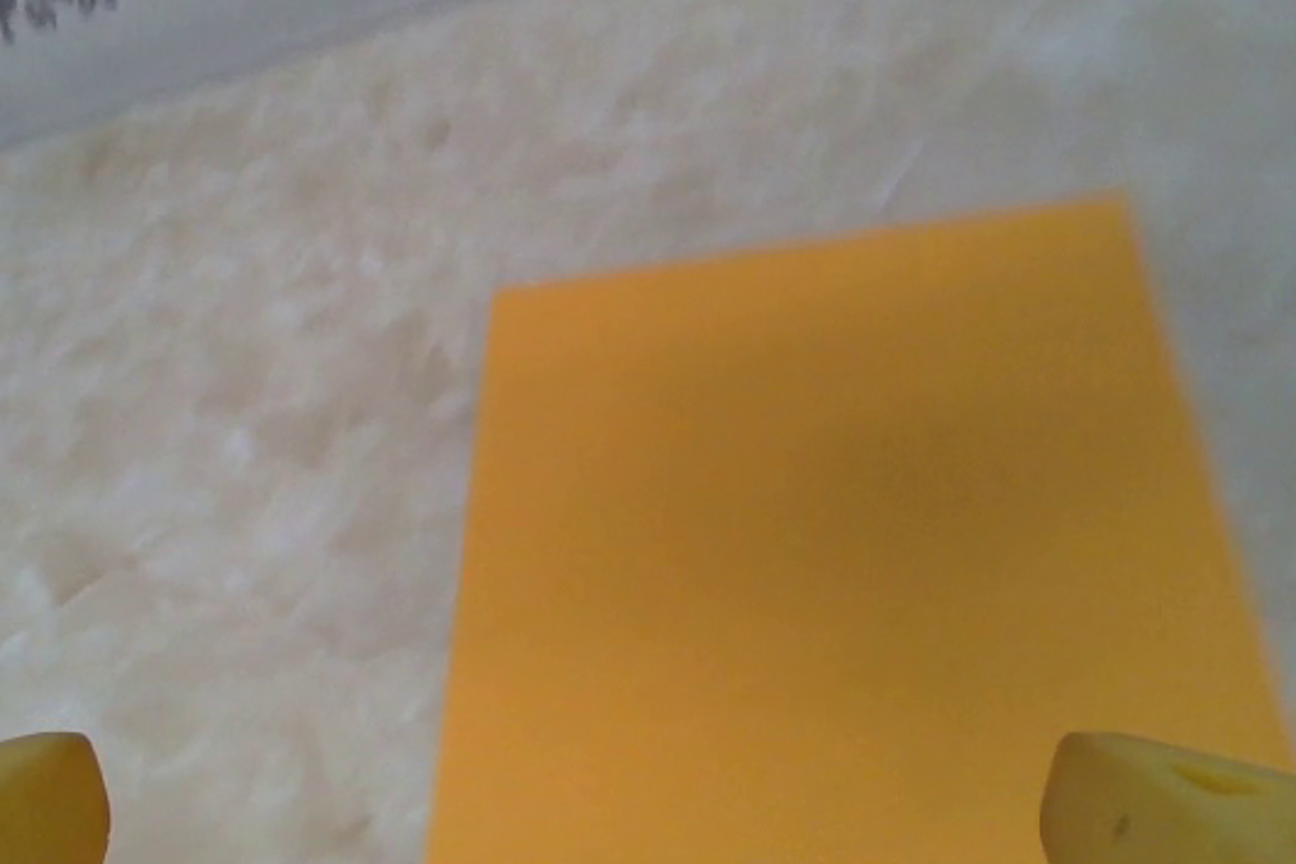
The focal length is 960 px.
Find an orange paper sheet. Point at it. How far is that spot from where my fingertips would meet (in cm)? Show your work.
Where the fingertips would meet: pixel (578, 783), depth ≈ 9.3 cm
Orange paper sheet: pixel (845, 521), depth ≈ 25.1 cm
Ahead = object depth − fingertip depth = 25.1 − 9.3 = 15.8 cm
Right of the fingertips ≈ 7.1 cm
Down from the fingertips ≈ -0.9 cm
Total distance = √(ahead² + right² + down²) = √(15.8² + 7.1² + (-0.9)²) = 17.3 cm
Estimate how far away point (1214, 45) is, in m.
0.292
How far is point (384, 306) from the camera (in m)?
0.345
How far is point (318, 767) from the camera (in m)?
0.262
